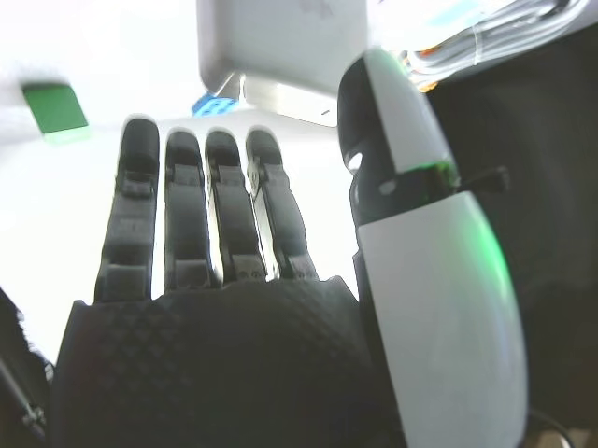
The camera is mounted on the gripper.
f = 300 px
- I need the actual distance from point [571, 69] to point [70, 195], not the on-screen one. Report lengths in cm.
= 82.8
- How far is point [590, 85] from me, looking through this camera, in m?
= 0.520
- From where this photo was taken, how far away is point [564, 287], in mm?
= 607
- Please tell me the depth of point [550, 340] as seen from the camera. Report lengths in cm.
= 64.3
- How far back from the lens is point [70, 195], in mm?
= 273
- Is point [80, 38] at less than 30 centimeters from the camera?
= yes
